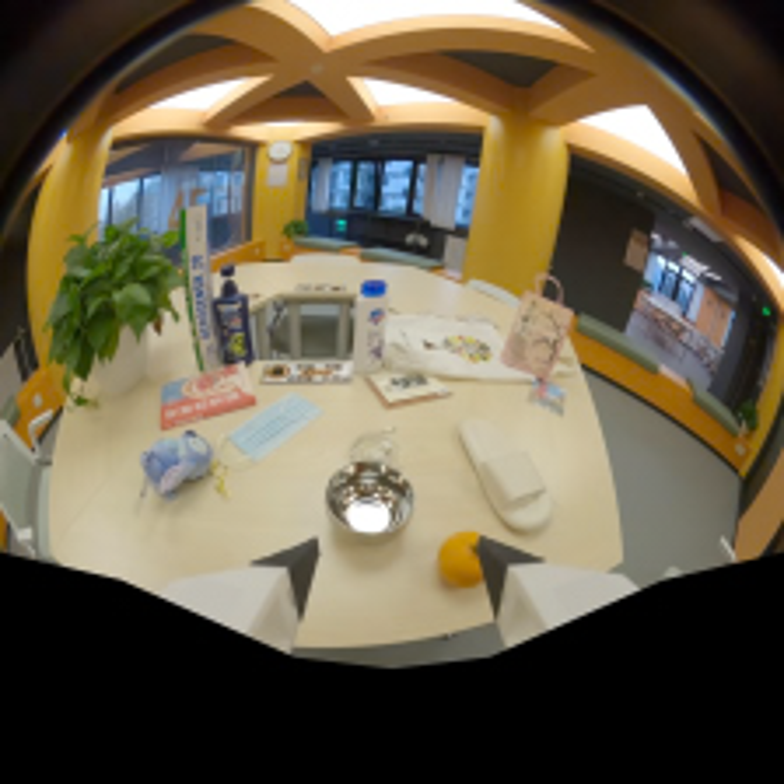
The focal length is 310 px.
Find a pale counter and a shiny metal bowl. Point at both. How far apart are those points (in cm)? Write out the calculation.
Pale counter: at (579, 526), depth ≈ 40.6 cm
Shiny metal bowl: at (369, 498), depth ≈ 41.2 cm
Difference across the image ≈ 35.3 cm
Depth difference = 41.2 − 40.6 = 0.6 cm
Straight-line distance = √(difference across the image² + depth difference²) = √(35.3² + 0.6²) = 35.3 cm
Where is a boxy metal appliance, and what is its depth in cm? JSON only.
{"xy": [309, 327], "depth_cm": 157.6}
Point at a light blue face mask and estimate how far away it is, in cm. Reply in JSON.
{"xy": [274, 425], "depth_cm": 52.9}
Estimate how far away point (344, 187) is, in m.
5.165
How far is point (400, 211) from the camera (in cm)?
505.8
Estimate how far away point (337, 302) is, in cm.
119.0
